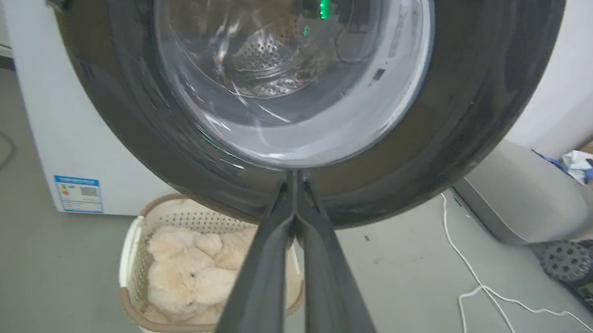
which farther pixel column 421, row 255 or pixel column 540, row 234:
Pixel column 540, row 234
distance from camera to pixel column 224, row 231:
54.1 cm
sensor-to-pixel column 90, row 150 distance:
38.4 cm
